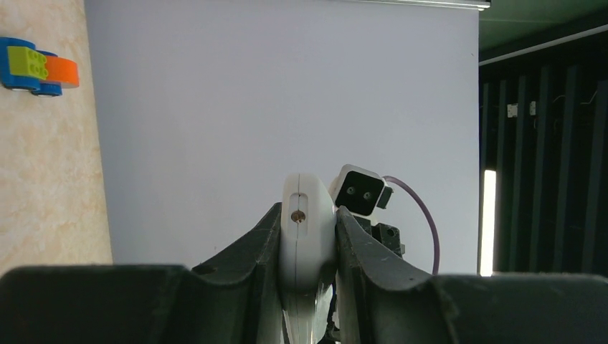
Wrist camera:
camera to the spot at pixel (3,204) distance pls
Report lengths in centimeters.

Estimated at 36.0 centimeters.

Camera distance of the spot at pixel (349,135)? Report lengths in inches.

The spot at pixel (349,135) sits about 31.0 inches away.

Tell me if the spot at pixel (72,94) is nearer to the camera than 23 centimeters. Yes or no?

No.

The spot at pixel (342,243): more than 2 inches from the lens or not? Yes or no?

Yes.

